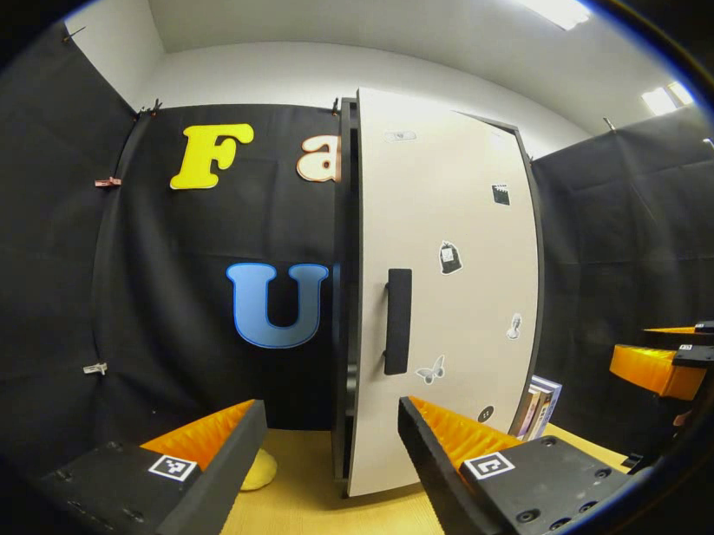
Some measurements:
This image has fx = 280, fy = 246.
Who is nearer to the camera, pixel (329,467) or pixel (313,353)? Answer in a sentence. Looking at pixel (329,467) and pixel (313,353), the camera sits closer to pixel (329,467).
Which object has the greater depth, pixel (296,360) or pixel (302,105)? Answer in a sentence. Of pixel (296,360) and pixel (302,105), the one with the larger depth is pixel (302,105).
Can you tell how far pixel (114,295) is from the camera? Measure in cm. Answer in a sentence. Seen from the camera, pixel (114,295) lies at a depth of 66.7 cm.
